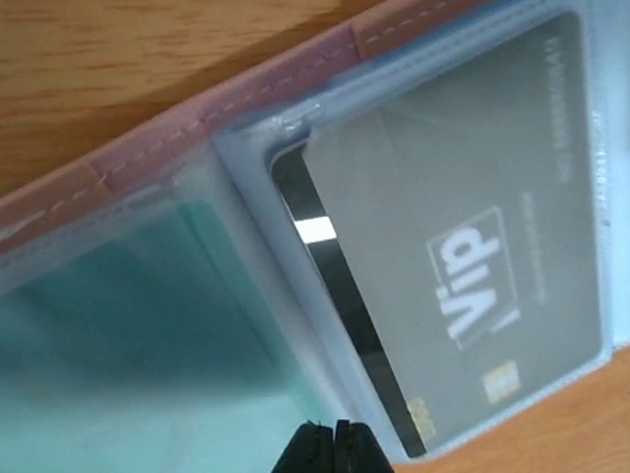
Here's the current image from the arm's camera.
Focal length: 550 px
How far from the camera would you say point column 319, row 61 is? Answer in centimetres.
around 8.4 cm
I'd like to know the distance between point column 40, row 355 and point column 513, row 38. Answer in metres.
around 0.088 m
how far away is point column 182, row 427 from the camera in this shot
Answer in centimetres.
around 10.3 cm
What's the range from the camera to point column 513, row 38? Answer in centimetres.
around 8.3 cm
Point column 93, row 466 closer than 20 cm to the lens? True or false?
true
